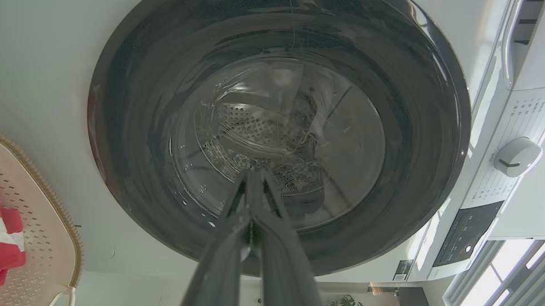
Prompt: What's the distance between the point at x=432, y=227 and the point at x=480, y=0, in centimetres? Just the number.
Response: 32.3

Prompt: Which is at less depth: the point at x=497, y=301 or the point at x=125, y=41?
Response: point at x=125, y=41

Prompt: How far is the point at x=125, y=41 away from the point at x=155, y=70, in centimetres? Just the number.
Response: 4.2

Prompt: Which of the point at x=480, y=0 and the point at x=431, y=144 is at the front, depth-wise?
Response: point at x=480, y=0

Prompt: What is the distance between the camera and the point at x=155, y=70, in centimetres? Just the number.
Response: 30.6

Prompt: Determine the distance from the point at x=431, y=144 to the point at x=210, y=5. (in centimetres) Just the number.
Response: 28.8

